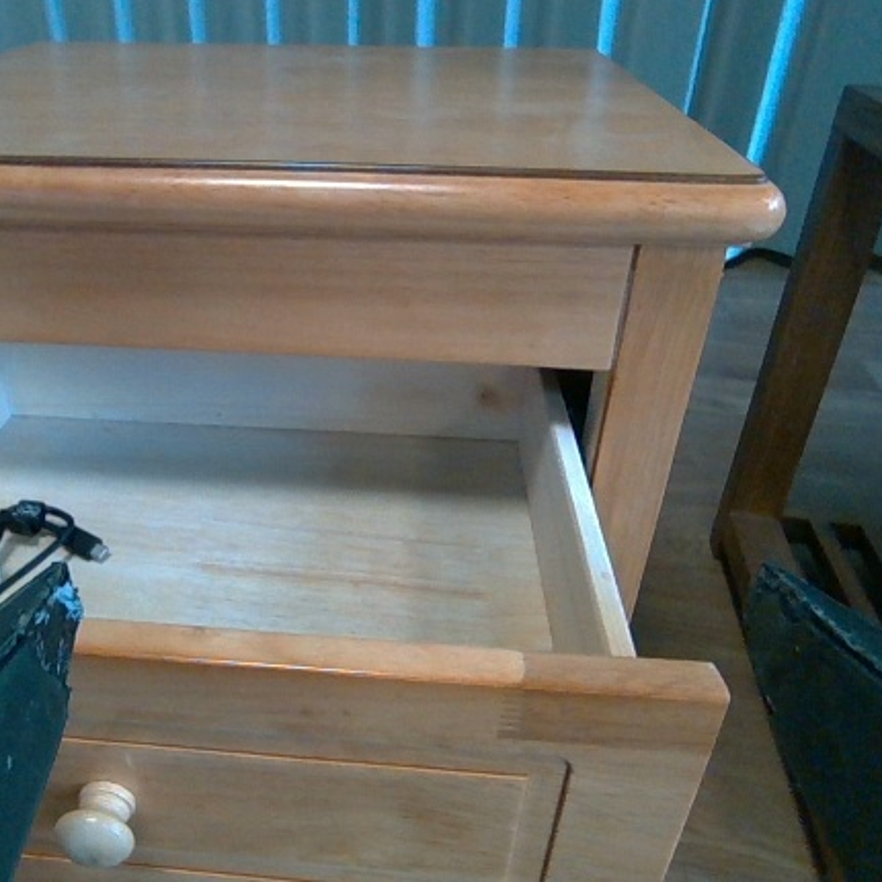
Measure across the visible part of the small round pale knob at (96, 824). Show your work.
Real span ~ 2.2 cm
Opposite edges: (56, 824), (126, 824)
Span in pixels = 126 - 56 = 70 px
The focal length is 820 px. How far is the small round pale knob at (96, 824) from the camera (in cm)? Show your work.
Distance = focal length * real span / span in pixels = 820 * 2.2 / 70 = 25.8 cm
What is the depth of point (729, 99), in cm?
151.0
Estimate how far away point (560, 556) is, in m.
0.36
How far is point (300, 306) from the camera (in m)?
0.37
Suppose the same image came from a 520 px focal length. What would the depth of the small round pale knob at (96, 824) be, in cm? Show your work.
Distance = focal length * real span / span in pixels = 520 * 2.2 / 70 = 16.3 cm
